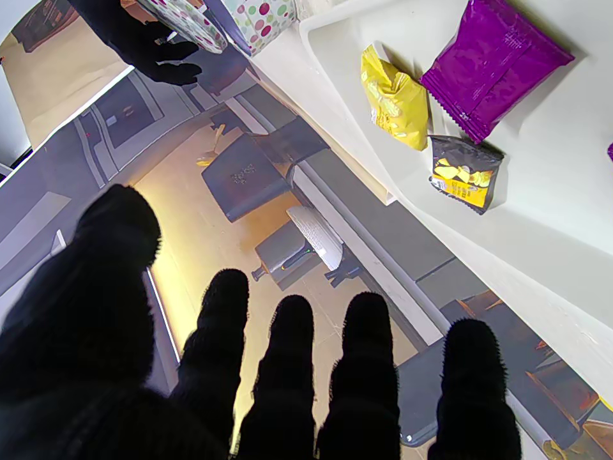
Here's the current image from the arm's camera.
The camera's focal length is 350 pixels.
What's the depth to point (464,270)? -> Depth: 0.537 m.
How far is the cream tray located at (518,192) from me, looking through this camera? -> I'd say 0.278 m.
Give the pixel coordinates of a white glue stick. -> This image doesn't seem to have a white glue stick in it.
